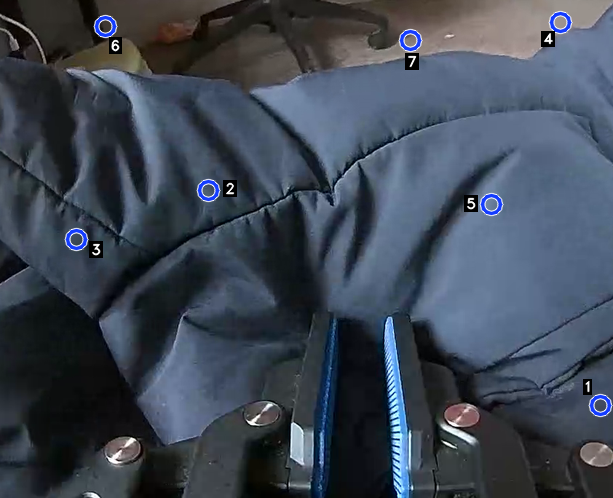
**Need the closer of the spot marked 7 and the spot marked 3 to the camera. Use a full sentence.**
Of the spot marked 3 and the spot marked 7, the one nearer the lens is the spot marked 3.

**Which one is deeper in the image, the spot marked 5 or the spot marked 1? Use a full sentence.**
Checking the spot marked 1 against the spot marked 5, the farther from the camera turns out to be the spot marked 5.

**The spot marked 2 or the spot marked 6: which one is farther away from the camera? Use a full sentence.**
Looking at the spot marked 2 and the spot marked 6, the one further back is the spot marked 6.

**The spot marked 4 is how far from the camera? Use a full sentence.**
The range from the camera to the spot marked 4 is 52.4 inches.

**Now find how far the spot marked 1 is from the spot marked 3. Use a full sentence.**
The distance from the spot marked 3 to the spot marked 1 is 5.9 inches.

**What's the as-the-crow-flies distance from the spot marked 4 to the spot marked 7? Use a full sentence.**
Going straight from the spot marked 4 to the spot marked 7 covers 26.7 inches.

